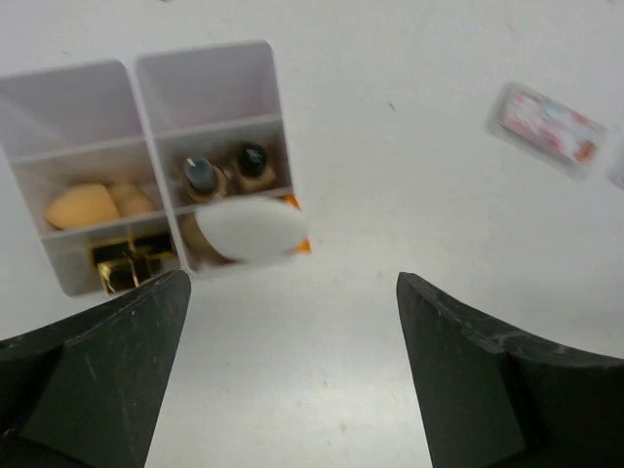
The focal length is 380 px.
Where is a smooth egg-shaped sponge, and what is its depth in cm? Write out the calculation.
Location: (246, 228)
Endpoints: (200, 229), (306, 229)
Size in the image = 306 − 200 = 106 px
Actual size ≈ 7.6 cm
Depth = focal length × actual size ÷ size in the image = 380 × 7.6 ÷ 106 = 27.2 cm
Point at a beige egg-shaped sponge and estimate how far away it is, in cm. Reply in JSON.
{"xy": [88, 205], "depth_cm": 28.9}
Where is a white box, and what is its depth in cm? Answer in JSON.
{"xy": [76, 126], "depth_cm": 31.1}
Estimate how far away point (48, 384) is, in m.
0.071
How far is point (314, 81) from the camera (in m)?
0.392
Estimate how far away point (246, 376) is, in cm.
36.1
